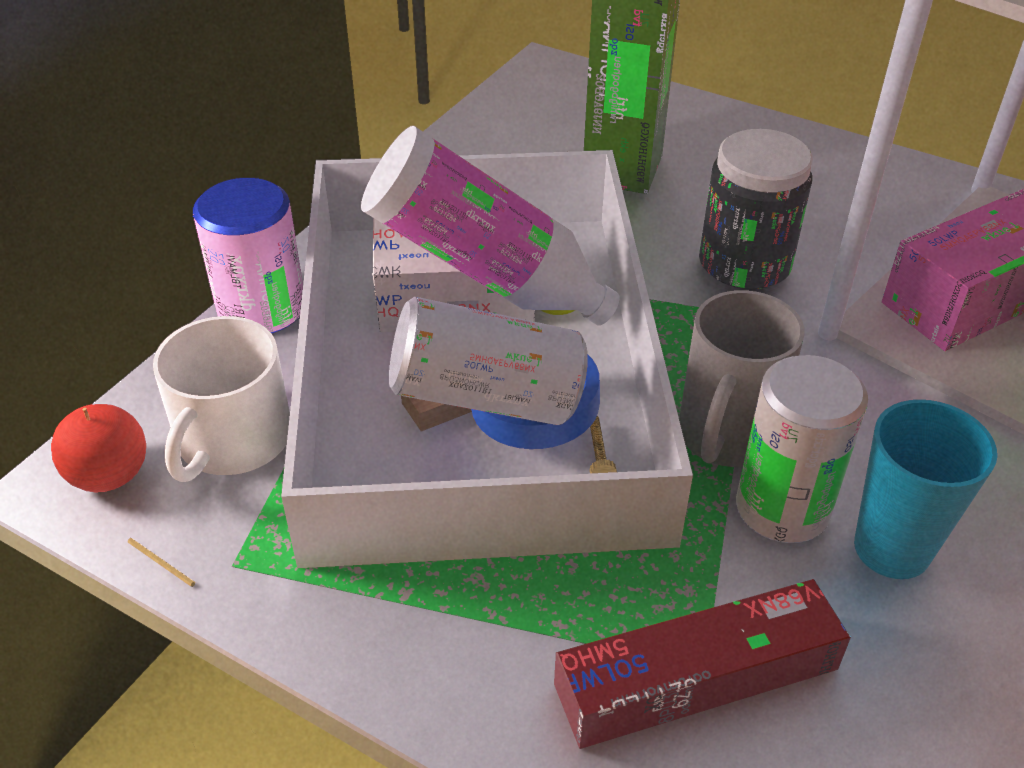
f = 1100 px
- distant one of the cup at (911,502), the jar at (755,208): The jar
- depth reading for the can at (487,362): 0.707m
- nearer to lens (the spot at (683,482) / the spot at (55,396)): The spot at (683,482)
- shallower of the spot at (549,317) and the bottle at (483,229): The bottle at (483,229)
